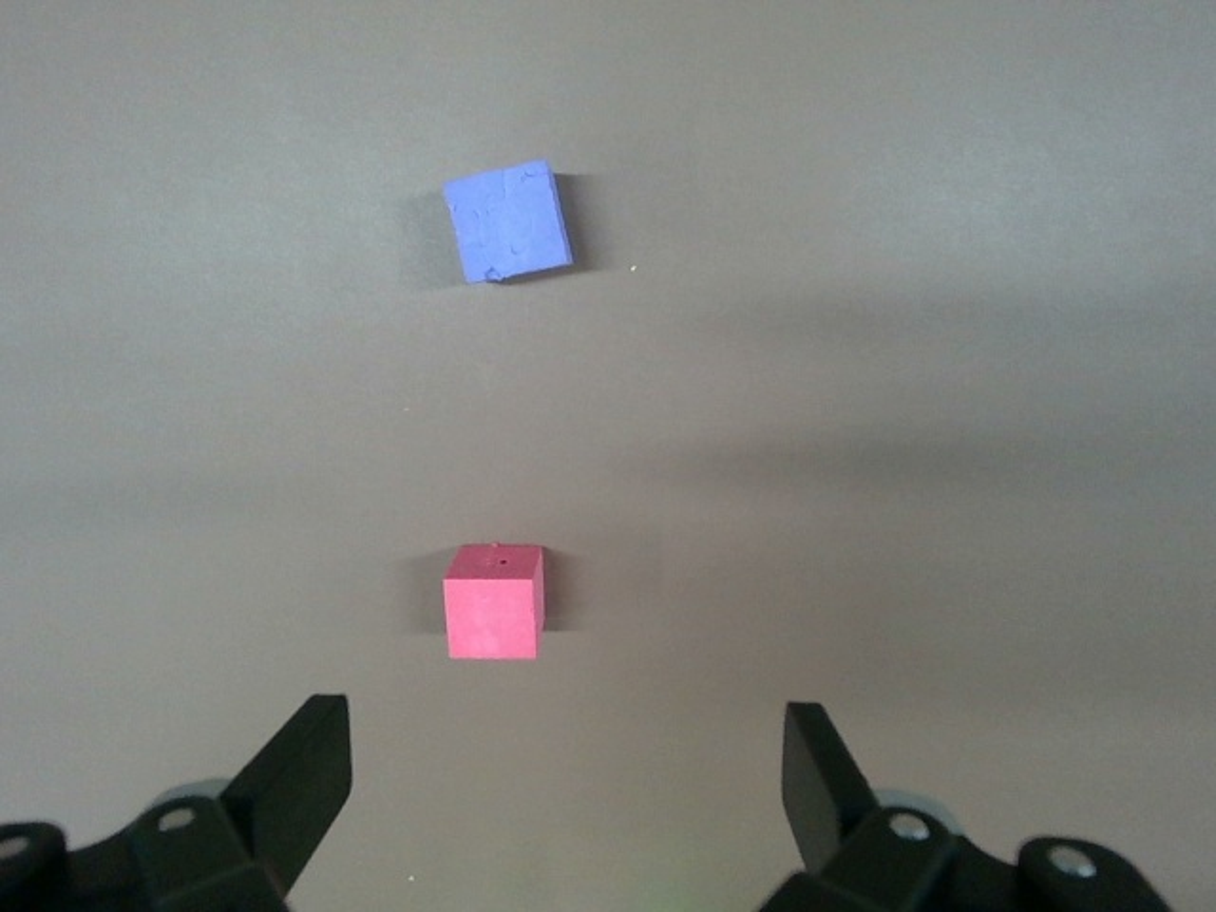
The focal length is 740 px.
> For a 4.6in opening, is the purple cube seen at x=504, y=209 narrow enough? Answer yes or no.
Yes.
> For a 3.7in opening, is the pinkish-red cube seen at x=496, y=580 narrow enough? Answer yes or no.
Yes.
